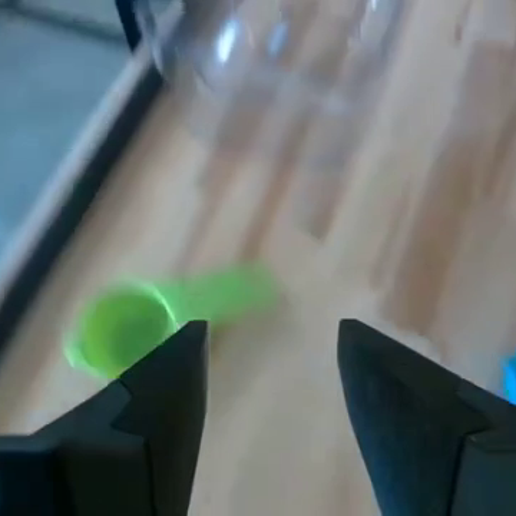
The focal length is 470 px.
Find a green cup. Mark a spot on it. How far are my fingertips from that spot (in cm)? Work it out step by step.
Where the fingertips would meet: pixel (279, 343), depth ≈ 11.0 cm
Green cup: pixel (139, 313), depth ≈ 32.0 cm
Forward = object depth − fingertip depth = 32.0 − 11.0 = 21.0 cm
Right of the fingertips ≈ -7.7 cm
Down from the fingertips ≈ 1.6 cm
Straight-line distance = √(forward² + right² + down²) = √(21.0² + (-7.7)² + 1.6²) = 22.4 cm
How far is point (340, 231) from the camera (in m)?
0.354
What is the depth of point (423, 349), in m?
0.315
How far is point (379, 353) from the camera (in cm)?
8.6
